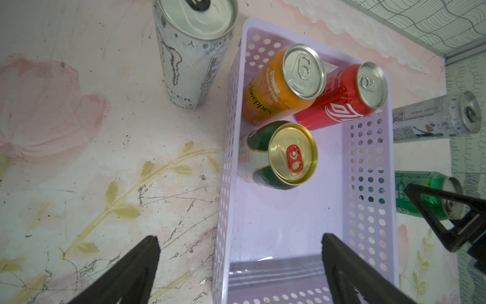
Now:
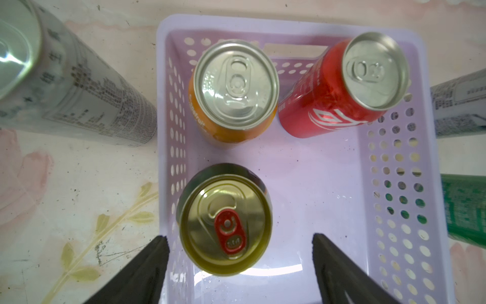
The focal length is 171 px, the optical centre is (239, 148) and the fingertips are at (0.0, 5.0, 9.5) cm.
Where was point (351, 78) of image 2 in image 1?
[360, 85]
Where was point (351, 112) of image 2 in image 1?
[356, 107]
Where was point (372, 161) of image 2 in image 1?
[351, 154]
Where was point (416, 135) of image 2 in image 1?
[381, 137]
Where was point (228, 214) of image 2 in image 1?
[294, 148]
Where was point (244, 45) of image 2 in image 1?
[308, 50]
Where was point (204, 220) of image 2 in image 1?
[280, 148]
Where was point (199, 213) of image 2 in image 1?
[278, 144]
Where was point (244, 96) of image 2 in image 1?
[307, 80]
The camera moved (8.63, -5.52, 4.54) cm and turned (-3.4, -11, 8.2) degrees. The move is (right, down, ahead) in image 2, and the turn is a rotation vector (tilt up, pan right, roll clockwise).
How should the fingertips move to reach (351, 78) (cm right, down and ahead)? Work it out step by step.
Match in image 1: (360, 85)
Lens distortion: small
With the camera's turn undone = (360, 85) rotated by (3.4, 11, -8.2) degrees = (409, 38)
Parallax in x = 409 − 351 = 58 px
Pixels from centre = 409 − 239 = 170 px
Depth = (focal length × move right − pixels from centre × move ahead) / parallax = (171 × 8.63 − 170 × 4.54) / 58 = (1475.73 − 771.8) / 58 = 703.93 / 58 = 12.1 cm
Right of the camera ≈ 7.9 cm
Down from the camera ≈ -4.7 cm
From the fingertips = (right, down, depth) − fingertips = (7.9, -4.7, 12.1) − (0.0, 5.0, 9.5) = (7.9, -9.7, 2.6) cm
Between the fingers? no
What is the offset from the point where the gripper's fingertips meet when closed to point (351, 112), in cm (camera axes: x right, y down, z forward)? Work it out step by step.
Match in image 1: (356, 107)
Lens distortion: small
With the camera's turn undone = (356, 107) rotated by (3.4, 11, -8.2) degrees = (406, 66)
Parallax in x = 406 − 351 = 55 px
Pixels from centre = 406 − 239 = 167 px
Depth = (focal length × move right − pixels from centre × move ahead) / parallax = (171 × 8.63 − 167 × 4.54) / 55 = (1475.73 − 758.18) / 55 = 717.55 / 55 = 13.0 cm
Right of the camera ≈ 8.5 cm
Down from the camera ≈ -2.6 cm
From the fingertips = (right, down, depth) − fingertips = (8.5, -2.6, 13.0) − (0.0, 5.0, 9.5) = (8.5, -7.6, 3.5) cm
Between the fingers? no
